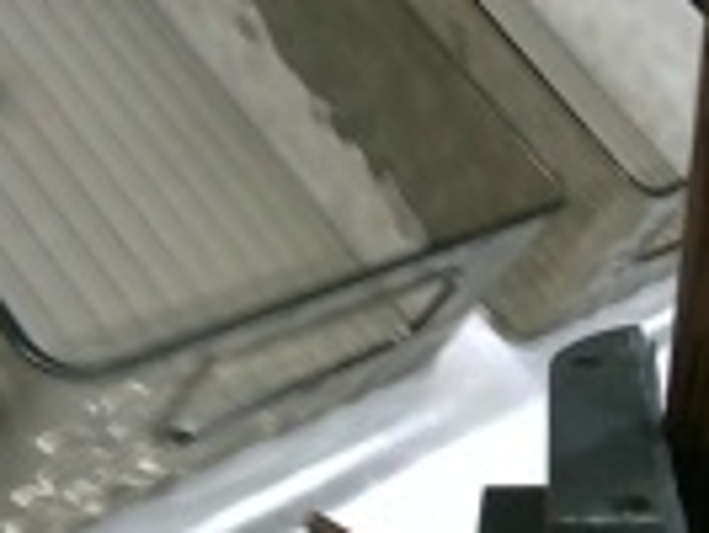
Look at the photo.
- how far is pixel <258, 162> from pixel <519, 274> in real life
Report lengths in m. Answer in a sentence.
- They're about 0.088 meters apart.
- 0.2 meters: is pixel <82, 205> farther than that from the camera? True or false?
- true
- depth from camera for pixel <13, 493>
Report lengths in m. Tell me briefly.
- Looks like 0.235 meters.
